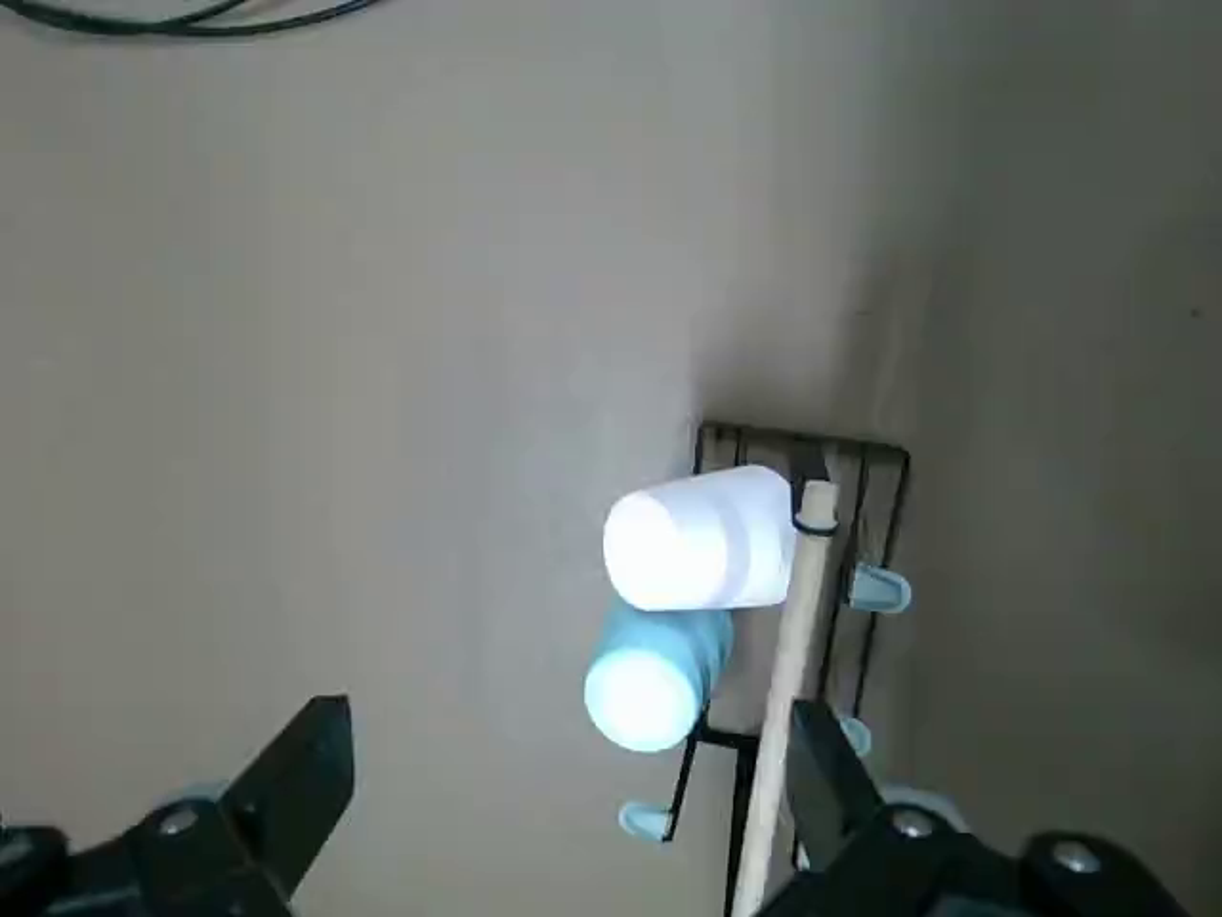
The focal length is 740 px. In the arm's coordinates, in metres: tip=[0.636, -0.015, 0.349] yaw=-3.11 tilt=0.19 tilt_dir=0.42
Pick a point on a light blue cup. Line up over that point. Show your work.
Light blue cup: pixel (653, 679)
Spot straight below the gripper: (680, 487)
Error right in the image ≈ -0.008 m
Error up in the image ≈ -0.088 m
Image right, in the arm's axes = (cos(yaw), sin(yaw)) = (cos(-3.11), sin(-3.11)) = (-1.000, -0.032)
Image up, in the arm's axes = (-sin(yaw), cos(yaw)) = (0.032, -1.000)
Move = error right · image right + error up · image up = -0.008 · (-1.000, -0.032) + (-0.088) · (0.032, -1.000) = (0.005, 0.088) m
Goal = tip + move = (0.636, -0.015) + (0.005, 0.088) = (0.641, 0.073) m
Distance to move = √(0.005² + 0.088²) = 0.088 m
Lined up before moving (within 0.02 m)? 0.088 ≥ 0.02, so no
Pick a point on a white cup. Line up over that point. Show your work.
White cup: pixel (697, 537)
Spot straight below the gripper: (680, 487)
Error right in the image ≈ 0.010 m
Error up in the image ≈ -0.020 m
Image right, in the arm's axes = (cos(yaw), sin(yaw)) = (cos(-3.11), sin(-3.11)) = (-1.000, -0.032)
Image up, in the arm's axes = (-sin(yaw), cos(yaw)) = (0.032, -1.000)
Move = error right · image right + error up · image up = 0.010 · (-1.000, -0.032) + (-0.020) · (0.032, -1.000) = (-0.011, 0.020) m
Goal = tip + move = (0.636, -0.015) + (-0.011, 0.020) = (0.625, 0.005) m
Distance to move = √((-0.011)² + 0.020²) = 0.023 m
Lined up before moving (within 0.02 m)? 0.023 ≥ 0.02, so no
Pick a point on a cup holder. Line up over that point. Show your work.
Cup holder: pixel (791, 633)
Spot straight below the gripper: (680, 487)
Error right in the image ≈ 0.054 m
Error up in the image ≈ -0.055 m
Image right, in the arm's axes = (cos(yaw), sin(yaw)) = (cos(-3.11), sin(-3.11)) = (-1.000, -0.032)
Image up, in the arm's axes = (-sin(yaw), cos(yaw)) = (0.032, -1.000)
Move = error right · image right + error up · image up = 0.054 · (-1.000, -0.032) + (-0.055) · (0.032, -1.000) = (-0.056, 0.053) m
Goal = tip + move = (0.636, -0.015) + (-0.056, 0.053) = (0.580, 0.038) m
Distance to move = √((-0.056)² + 0.053²) = 0.077 m
Lined up before moving (within 0.02 m)? 0.077 ≥ 0.02, so no
